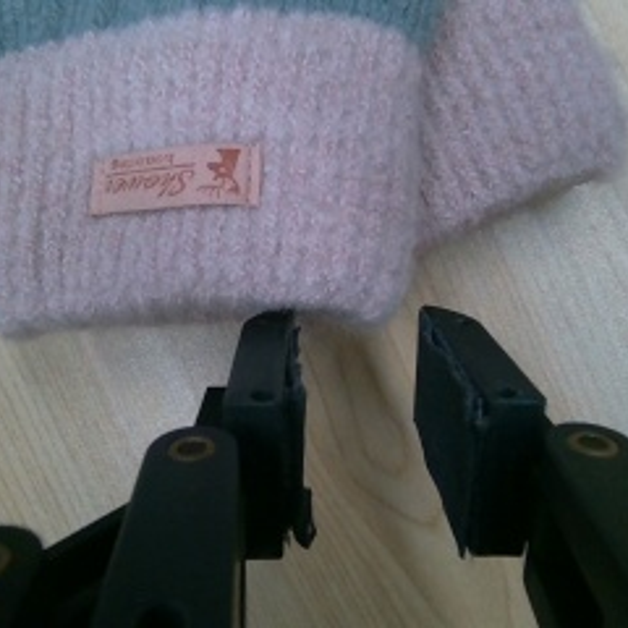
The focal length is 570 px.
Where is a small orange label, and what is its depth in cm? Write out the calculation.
Pixel: (205, 176)
Opposite edges: (93, 182), (261, 173)
Size in pixels = sqrt((261 - 93)^2 + (182 - 173)^2) = 168 px
Real size ≈ 3.1 cm
Depth = focal length * real size / size in pixels = 570 * 3.1 / 168 = 10.5 cm
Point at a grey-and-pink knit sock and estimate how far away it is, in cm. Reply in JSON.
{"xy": [522, 103], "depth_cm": 11.5}
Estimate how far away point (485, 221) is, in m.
0.121
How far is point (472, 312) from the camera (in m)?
0.123
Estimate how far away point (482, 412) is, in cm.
7.2
